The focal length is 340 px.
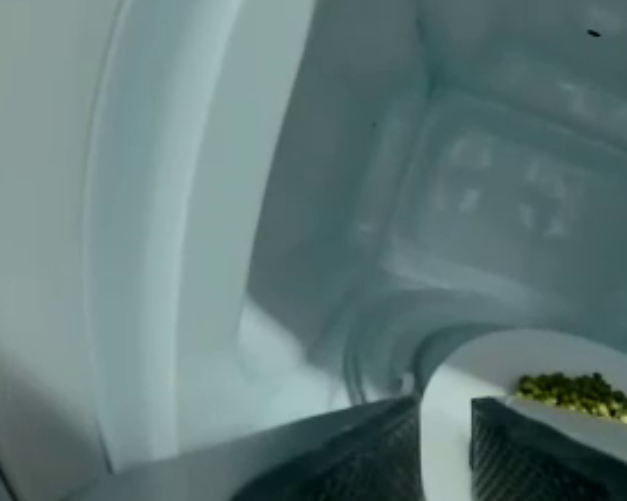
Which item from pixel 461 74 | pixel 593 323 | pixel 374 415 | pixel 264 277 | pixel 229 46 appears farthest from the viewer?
pixel 593 323

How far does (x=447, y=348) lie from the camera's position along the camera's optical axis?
19.9cm

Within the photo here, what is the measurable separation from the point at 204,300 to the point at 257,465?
3.9 cm

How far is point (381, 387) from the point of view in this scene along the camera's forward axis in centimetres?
15.5

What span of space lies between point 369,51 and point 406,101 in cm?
11.8

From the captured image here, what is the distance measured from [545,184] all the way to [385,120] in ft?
0.51

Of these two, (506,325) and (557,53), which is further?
(506,325)

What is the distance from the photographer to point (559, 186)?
0.24 m

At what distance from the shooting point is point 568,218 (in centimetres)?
24.5

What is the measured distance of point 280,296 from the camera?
156 millimetres

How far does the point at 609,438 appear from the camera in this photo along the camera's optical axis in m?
0.06

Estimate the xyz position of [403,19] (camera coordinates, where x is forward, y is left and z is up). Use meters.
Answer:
(0.131, -0.033, 0.102)

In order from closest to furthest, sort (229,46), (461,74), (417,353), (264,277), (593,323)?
1. (229,46)
2. (264,277)
3. (417,353)
4. (461,74)
5. (593,323)

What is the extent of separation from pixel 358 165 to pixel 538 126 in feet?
0.53

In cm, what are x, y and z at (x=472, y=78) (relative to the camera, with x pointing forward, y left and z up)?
(22.1, -11.1, 13.1)

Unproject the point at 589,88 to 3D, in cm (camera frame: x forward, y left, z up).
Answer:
(16.3, -17.3, 11.1)

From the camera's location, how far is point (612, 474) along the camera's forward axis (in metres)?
0.04

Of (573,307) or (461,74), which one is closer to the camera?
(461,74)

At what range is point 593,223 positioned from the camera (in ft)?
0.77

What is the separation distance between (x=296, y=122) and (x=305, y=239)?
67 millimetres

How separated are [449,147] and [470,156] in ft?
0.07

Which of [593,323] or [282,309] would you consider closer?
[282,309]

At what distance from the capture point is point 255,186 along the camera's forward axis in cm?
7.7
